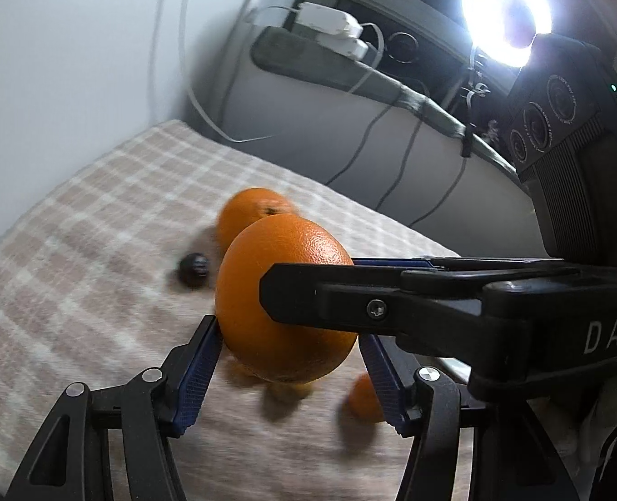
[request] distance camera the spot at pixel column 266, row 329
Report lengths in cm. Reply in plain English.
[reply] The estimated depth of the spot at pixel column 266, row 329 from the camera is 9.4 cm.
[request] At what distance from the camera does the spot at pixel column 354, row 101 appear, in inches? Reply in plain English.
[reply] The spot at pixel column 354, row 101 lies at roughly 17.7 in from the camera.
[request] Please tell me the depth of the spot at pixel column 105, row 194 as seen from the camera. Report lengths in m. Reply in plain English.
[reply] The spot at pixel column 105, row 194 sits 0.214 m from the camera.
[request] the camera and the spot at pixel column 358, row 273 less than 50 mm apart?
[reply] no
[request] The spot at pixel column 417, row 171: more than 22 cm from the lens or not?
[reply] yes
